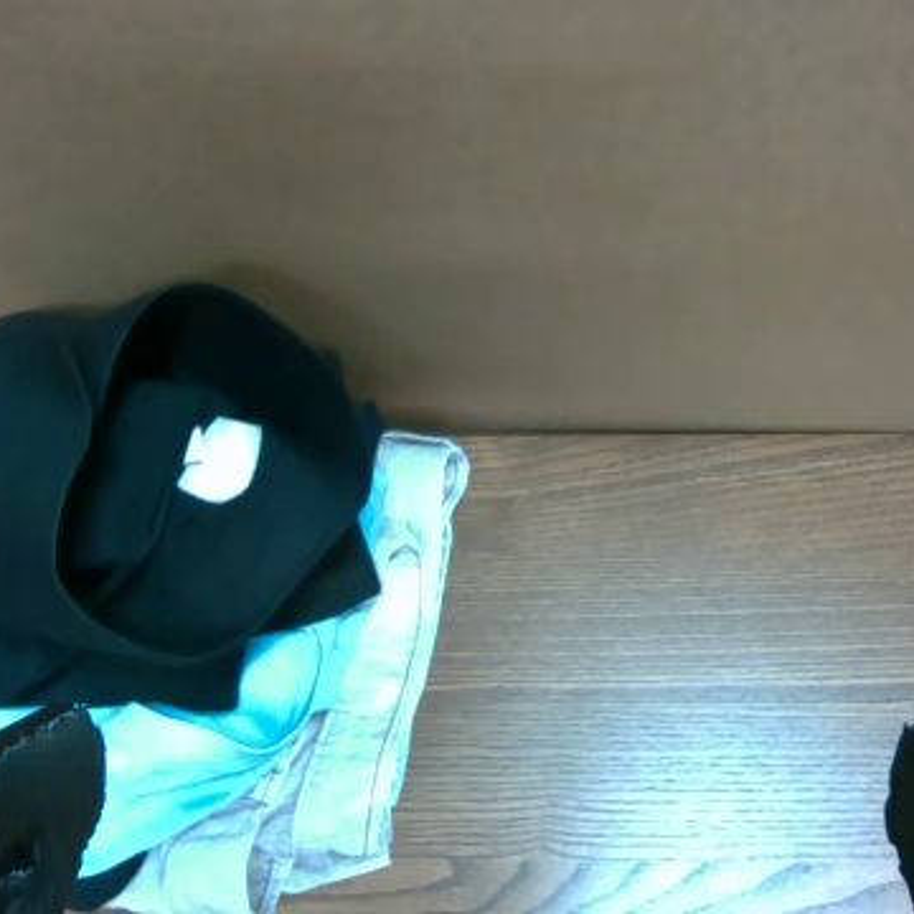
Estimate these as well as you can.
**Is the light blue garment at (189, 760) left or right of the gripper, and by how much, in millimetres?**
Probably 117 mm to the left.

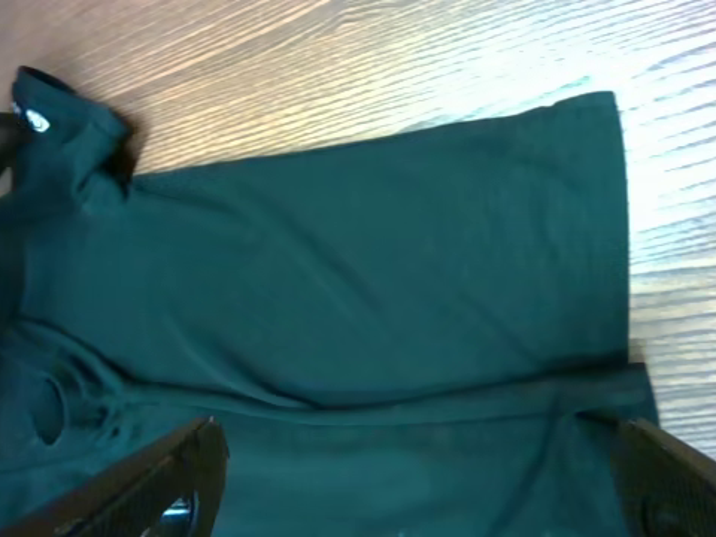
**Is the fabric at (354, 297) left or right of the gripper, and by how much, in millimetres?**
Probably 46 mm to the left.

